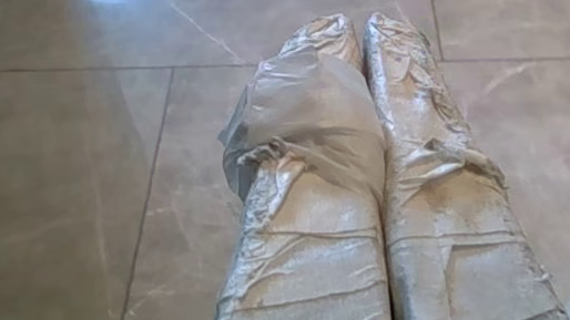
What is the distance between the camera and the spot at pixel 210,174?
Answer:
969 mm
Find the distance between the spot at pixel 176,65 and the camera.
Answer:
1109 mm
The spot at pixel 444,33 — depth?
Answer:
1113 mm
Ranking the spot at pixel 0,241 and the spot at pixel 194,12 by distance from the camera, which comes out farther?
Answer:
the spot at pixel 194,12
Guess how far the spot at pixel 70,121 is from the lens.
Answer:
1050 mm
